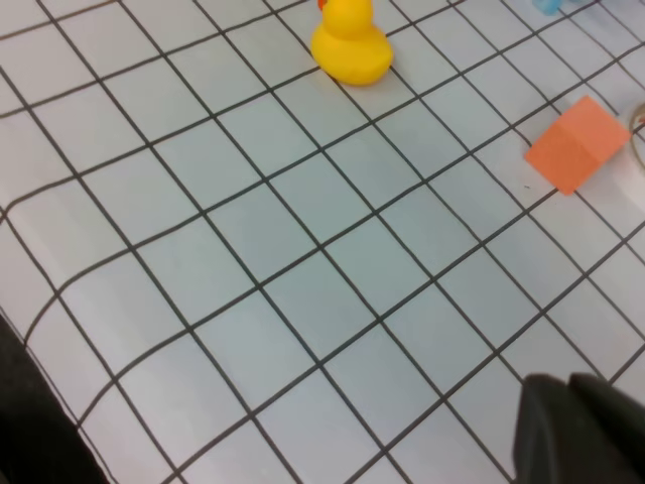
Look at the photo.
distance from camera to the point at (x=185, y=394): 26.7 cm
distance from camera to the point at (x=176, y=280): 29.0 cm
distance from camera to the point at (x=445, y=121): 37.8 cm
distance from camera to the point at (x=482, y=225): 34.9 cm
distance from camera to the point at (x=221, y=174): 32.2 cm
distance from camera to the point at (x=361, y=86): 37.3 cm
